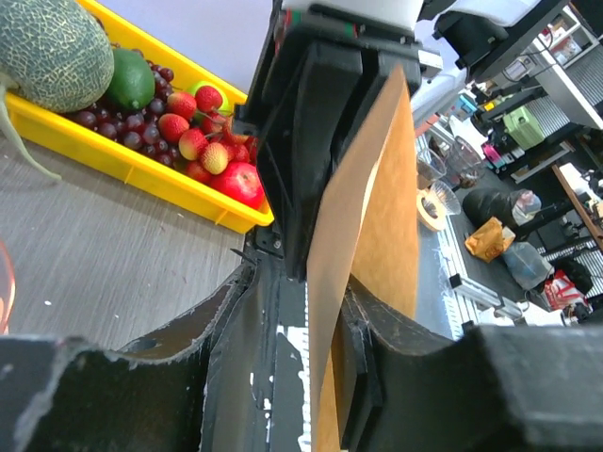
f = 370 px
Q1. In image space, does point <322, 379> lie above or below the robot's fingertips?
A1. Below

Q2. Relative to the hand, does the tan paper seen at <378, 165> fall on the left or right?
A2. Right

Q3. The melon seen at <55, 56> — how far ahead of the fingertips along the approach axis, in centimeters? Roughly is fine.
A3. 26 cm

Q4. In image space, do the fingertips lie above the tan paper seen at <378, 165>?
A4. No

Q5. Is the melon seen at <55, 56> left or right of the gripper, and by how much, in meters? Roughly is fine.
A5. 0.23 m left

